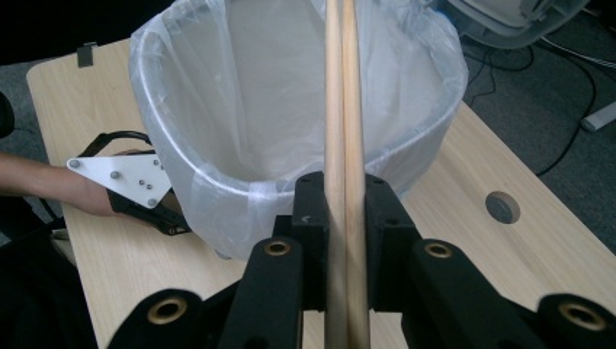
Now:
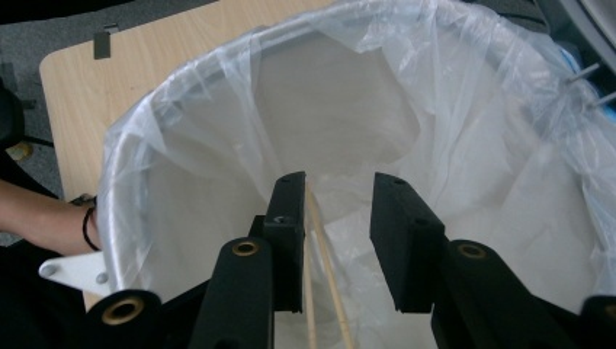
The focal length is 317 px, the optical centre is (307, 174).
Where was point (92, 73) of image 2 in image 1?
[76, 78]
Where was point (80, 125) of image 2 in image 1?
[67, 119]
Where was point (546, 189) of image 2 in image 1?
[417, 67]
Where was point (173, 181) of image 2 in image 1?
[174, 78]
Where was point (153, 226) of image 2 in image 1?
[167, 87]
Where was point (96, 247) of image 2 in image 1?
[95, 190]
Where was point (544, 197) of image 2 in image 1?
[417, 73]
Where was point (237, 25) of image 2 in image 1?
hidden
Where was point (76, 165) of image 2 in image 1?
[64, 150]
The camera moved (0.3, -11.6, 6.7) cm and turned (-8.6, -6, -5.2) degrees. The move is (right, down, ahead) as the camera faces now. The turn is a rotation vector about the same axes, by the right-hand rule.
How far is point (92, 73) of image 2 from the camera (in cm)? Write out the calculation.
In image 1: (76, 78)
Lens distortion: small
Corrected for the turn = (76, 78) rotated by (8.6, 6, 5.2) degrees = (123, 12)
Parallax in y = 12 - 73 = -61 px
Pixels from centre = 12 - 174 = -162 px
Depth = (focal length * move down - pixels from centre * move ahead) / parallax = (317 * (-11.6) - (-162) * 6.7) / (-61) = (-3677.2 - (-1085.4)) / (-61) = -2591.8 / (-61) = 42.5 cm
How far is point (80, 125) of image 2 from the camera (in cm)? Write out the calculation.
In image 1: (67, 119)
Lens distortion: small
Corrected for the turn = (67, 119) rotated by (8.6, 6, 5.2) degrees = (115, 54)
Parallax in y = 54 - 125 = -71 px
Pixels from centre = 54 - 174 = -120 px
Depth = (focal length * move down - pixels from centre * move ahead) / parallax = (317 * (-11.6) - (-120) * 6.7) / (-71) = (-3677.2 - (-804)) / (-71) = -2873.2 / (-71) = 40.5 cm
